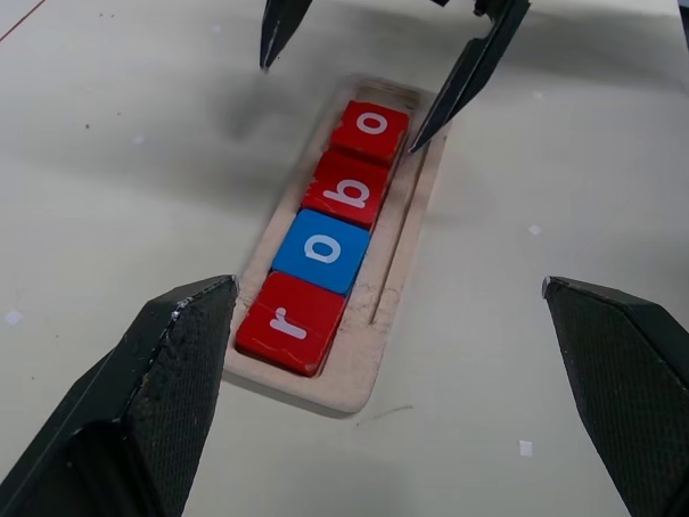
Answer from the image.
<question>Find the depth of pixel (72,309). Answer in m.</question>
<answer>0.153 m</answer>
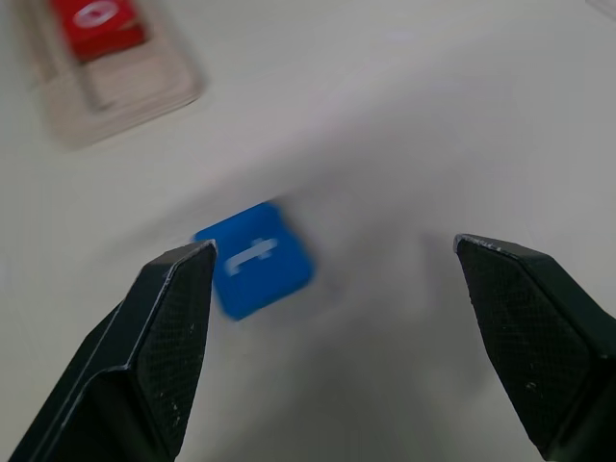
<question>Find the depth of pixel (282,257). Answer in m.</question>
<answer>0.120 m</answer>
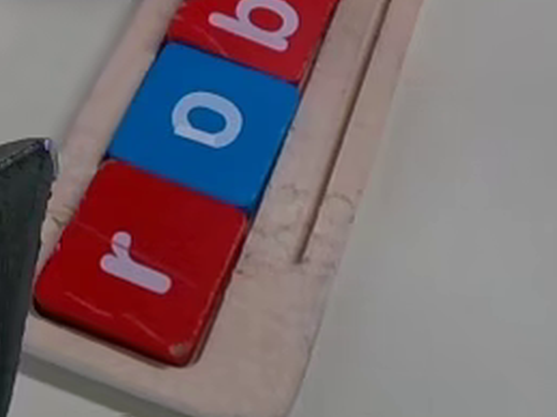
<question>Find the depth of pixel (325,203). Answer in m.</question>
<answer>0.164 m</answer>
